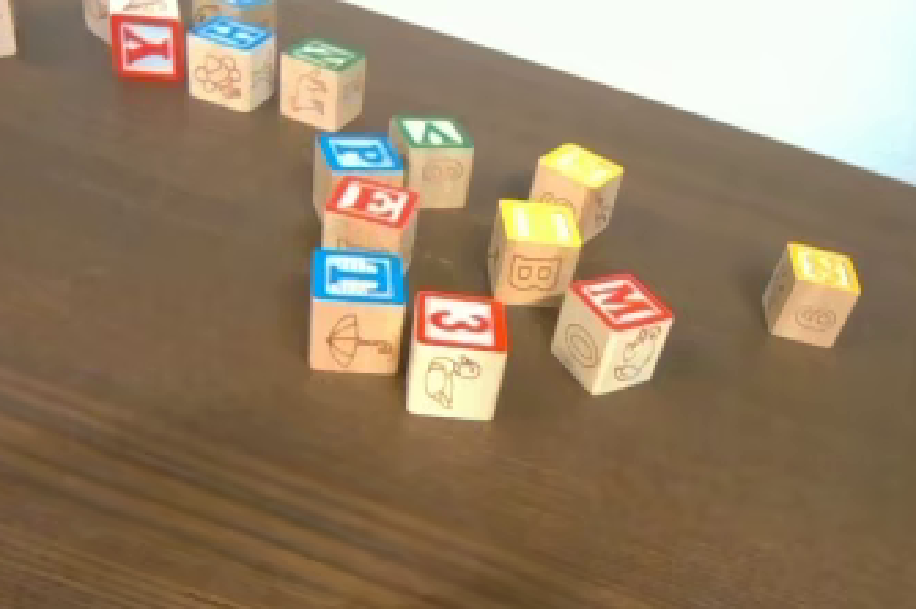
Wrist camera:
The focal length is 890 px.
Input: To slide the blue-lettered cube at <234, 56> away from the block at <459, 352>, which way do I push it, right or left, from the camera's view?
Output: Left.
Input: Reading the picture as a north-up map, is the blue-lettered cube at <234, 56> further north than the block at <459, 352>?
Output: Yes.
Input: If a robot misplaced the block at <459, 352> onto the blue-lettered cube at <234, 56>'s location, which direction in the image fixes it, left or right?
Output: Right.
